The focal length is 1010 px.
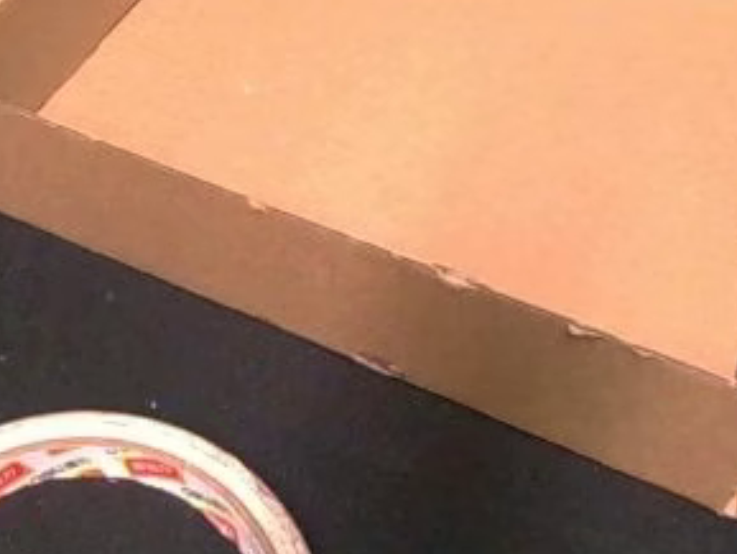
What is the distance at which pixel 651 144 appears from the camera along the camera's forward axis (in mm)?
283

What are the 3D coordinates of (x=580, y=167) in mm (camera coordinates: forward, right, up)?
(275, 55, 28)

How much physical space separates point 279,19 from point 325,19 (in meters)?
0.014

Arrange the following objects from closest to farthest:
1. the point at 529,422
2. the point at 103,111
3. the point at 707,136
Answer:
the point at 529,422 < the point at 103,111 < the point at 707,136

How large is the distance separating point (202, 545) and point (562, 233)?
12.1 cm

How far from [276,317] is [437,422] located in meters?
0.043

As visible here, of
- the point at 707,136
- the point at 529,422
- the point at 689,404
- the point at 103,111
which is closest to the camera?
the point at 689,404

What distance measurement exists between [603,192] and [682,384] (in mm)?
89

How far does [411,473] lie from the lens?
0.686 feet

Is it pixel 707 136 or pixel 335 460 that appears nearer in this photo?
pixel 335 460

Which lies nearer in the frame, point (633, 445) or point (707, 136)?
point (633, 445)

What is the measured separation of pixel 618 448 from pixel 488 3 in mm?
160

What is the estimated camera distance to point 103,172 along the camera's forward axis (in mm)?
214

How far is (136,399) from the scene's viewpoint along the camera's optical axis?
0.212 meters

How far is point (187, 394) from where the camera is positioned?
21.5 centimetres

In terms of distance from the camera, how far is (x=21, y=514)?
192mm

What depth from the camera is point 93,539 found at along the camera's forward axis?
19.1 cm

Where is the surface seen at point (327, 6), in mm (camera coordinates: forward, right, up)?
(309, -13, 81)

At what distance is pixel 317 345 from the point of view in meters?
0.227

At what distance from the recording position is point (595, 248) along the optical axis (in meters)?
0.256

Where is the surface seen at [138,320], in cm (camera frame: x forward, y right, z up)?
(22.6, -5.3, -1.0)

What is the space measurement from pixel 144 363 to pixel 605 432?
0.324 ft

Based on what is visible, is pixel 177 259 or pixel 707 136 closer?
pixel 177 259
